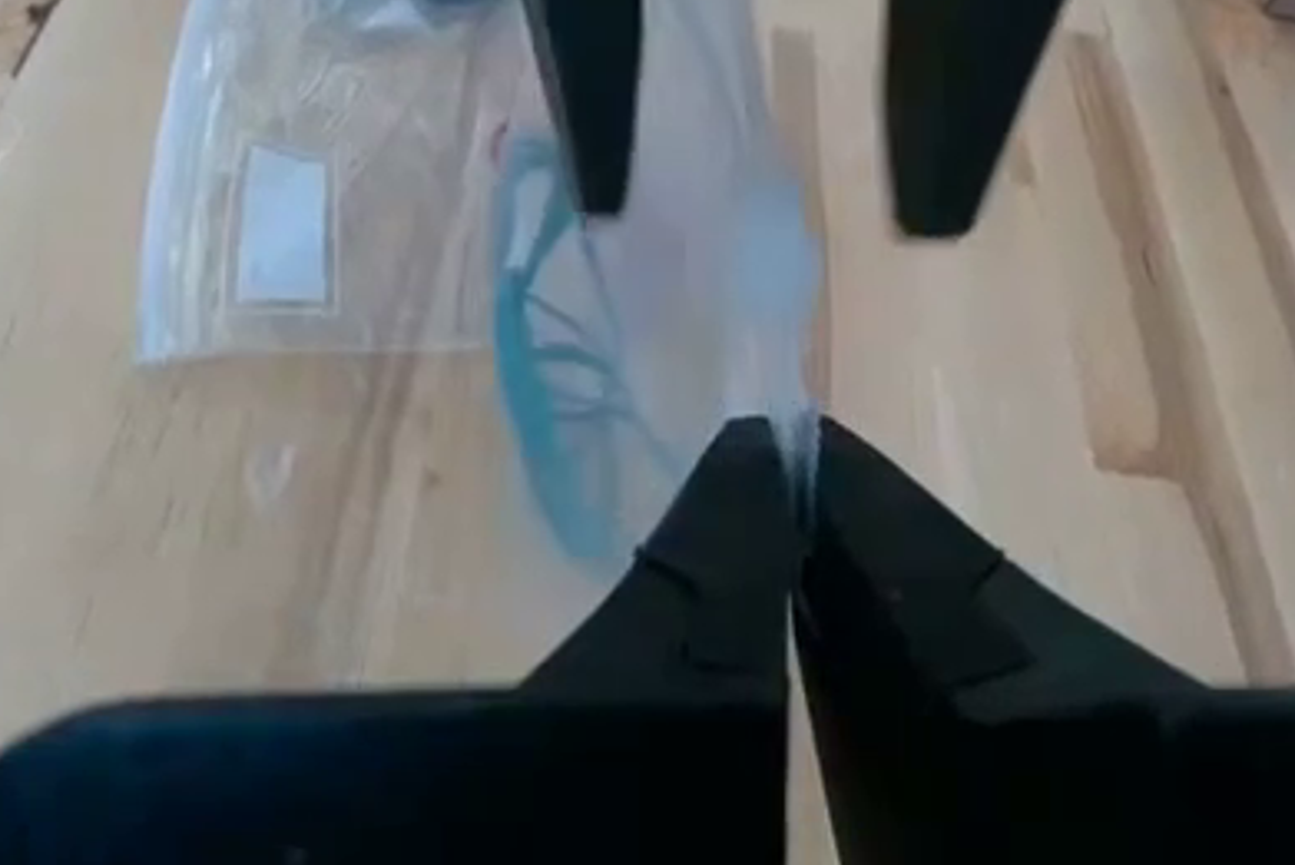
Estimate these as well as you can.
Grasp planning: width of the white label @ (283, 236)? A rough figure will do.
2 centimetres
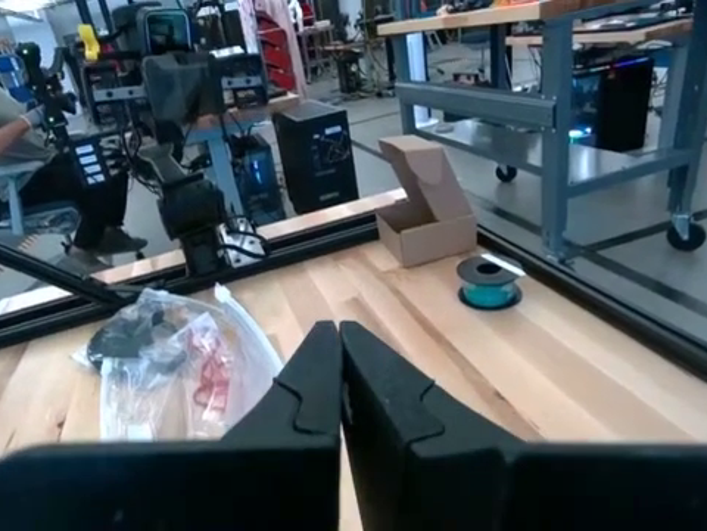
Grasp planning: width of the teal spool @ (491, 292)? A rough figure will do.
5 centimetres
